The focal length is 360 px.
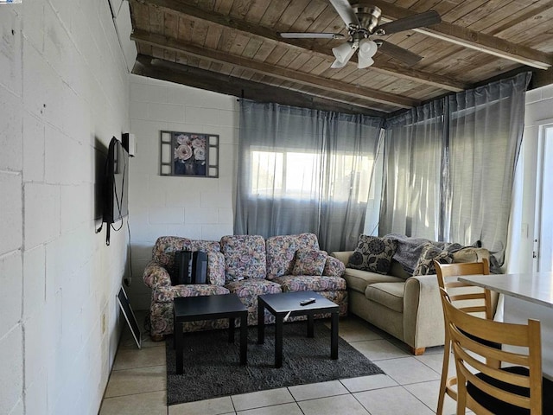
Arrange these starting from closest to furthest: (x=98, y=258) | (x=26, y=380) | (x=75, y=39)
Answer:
(x=26, y=380)
(x=75, y=39)
(x=98, y=258)

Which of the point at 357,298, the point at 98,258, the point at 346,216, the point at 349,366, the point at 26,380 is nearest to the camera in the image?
the point at 26,380

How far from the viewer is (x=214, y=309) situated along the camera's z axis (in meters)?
2.88

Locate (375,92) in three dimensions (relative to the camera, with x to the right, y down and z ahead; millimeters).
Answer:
(1223, -1415, 4410)

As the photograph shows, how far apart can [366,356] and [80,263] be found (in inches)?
95.0

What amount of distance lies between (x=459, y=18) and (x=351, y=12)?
1.03 metres

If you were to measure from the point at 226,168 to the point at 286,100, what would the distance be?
3.96 ft

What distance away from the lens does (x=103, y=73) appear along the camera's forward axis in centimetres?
241

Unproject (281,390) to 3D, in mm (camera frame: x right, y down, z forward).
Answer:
(34, 1291, 2520)

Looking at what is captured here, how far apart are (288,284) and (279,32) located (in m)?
2.48

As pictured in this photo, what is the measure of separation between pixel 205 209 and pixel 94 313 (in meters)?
2.46

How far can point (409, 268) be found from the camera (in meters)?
3.95

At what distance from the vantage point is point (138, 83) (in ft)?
13.7

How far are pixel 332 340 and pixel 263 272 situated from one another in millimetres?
1371

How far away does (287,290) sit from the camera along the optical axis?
3832 mm

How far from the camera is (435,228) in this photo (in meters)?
4.13

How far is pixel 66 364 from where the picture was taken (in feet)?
4.91

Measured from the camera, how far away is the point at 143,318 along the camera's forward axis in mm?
3943

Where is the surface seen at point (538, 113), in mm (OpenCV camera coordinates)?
(2316, -828, 3150)

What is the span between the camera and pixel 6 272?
91 centimetres

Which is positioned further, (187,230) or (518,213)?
(187,230)

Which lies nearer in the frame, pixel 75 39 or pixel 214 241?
pixel 75 39

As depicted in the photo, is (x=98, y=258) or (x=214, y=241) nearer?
(x=98, y=258)
